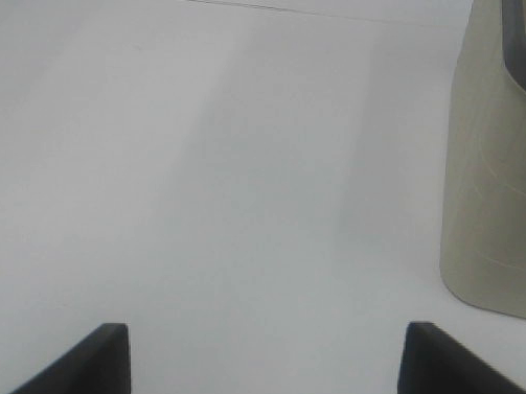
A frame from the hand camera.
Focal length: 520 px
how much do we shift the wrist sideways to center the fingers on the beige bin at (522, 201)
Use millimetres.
156 millimetres to the right.
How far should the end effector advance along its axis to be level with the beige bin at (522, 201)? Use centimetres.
19.2 centimetres.
